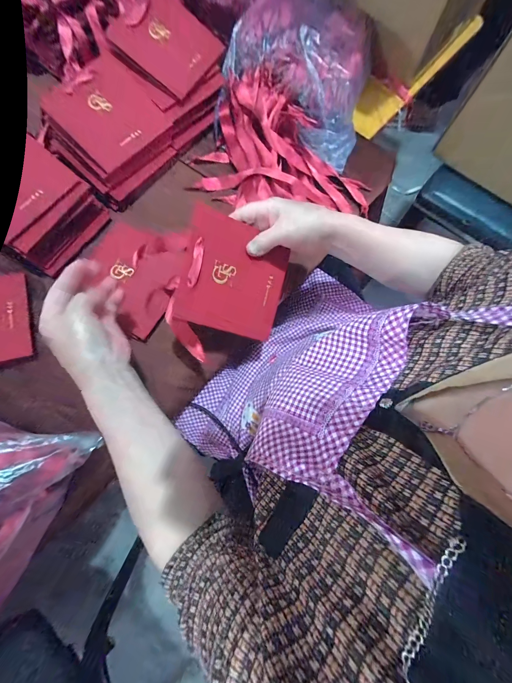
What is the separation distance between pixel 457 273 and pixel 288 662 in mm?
388

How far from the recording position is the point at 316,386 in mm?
258

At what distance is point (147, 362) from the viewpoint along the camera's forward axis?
41.9 cm

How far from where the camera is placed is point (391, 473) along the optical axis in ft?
0.550

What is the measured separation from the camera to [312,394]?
0.819ft

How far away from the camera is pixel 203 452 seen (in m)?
0.454

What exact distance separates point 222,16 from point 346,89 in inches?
13.52

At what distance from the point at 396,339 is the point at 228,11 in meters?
0.783

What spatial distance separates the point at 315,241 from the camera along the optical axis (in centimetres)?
34.2

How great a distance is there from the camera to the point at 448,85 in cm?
99.0

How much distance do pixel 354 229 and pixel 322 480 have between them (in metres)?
0.299

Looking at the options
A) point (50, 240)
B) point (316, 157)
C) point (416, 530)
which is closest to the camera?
point (416, 530)

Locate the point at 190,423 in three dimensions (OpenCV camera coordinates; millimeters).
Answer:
(-109, 136, 442)

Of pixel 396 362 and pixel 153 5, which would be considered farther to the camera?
pixel 153 5

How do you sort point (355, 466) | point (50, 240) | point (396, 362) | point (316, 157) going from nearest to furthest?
point (355, 466) < point (396, 362) < point (50, 240) < point (316, 157)

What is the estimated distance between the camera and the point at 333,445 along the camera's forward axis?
202mm

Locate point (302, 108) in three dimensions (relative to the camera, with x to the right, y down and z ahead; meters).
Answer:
(0.083, -0.416, 0.479)

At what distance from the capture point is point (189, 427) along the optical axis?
0.442m

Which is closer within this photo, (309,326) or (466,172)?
(309,326)

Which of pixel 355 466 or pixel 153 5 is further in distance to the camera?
pixel 153 5

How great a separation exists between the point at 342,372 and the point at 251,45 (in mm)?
610

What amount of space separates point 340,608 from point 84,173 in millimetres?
608

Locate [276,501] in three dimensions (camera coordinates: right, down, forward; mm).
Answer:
(16, 129, 215)
